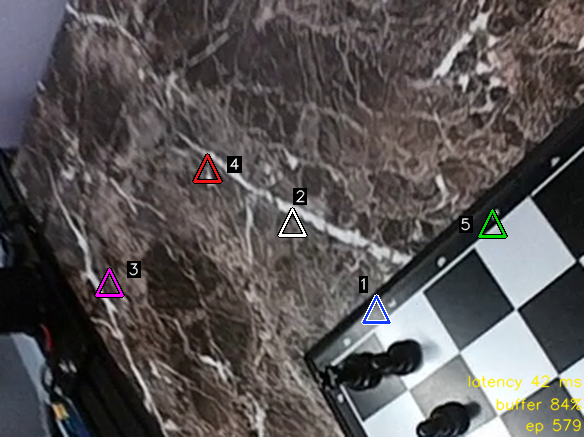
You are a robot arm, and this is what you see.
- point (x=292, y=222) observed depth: 34 centimetres.
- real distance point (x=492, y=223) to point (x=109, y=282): 32 centimetres.
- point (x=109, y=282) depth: 47 centimetres.
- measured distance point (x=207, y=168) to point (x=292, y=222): 8 centimetres.
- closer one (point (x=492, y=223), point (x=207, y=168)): Point (x=492, y=223).
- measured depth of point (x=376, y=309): 28 centimetres.
